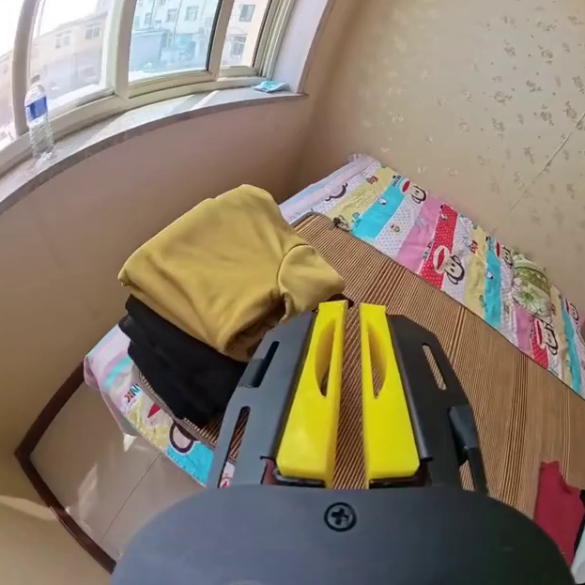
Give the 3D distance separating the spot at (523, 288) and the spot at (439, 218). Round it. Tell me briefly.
Just about 0.7 metres.

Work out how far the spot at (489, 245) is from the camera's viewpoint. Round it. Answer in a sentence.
It's 1.3 metres away.

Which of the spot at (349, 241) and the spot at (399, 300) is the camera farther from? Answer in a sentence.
The spot at (349, 241) is the farther one.

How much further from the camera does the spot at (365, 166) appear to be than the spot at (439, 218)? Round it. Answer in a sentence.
The spot at (365, 166) sits 0.3 metres further back.

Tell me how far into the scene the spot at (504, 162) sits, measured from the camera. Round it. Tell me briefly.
Roughly 1.1 metres from the viewpoint.

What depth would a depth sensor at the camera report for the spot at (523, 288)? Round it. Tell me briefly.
Estimated at 1.1 metres.

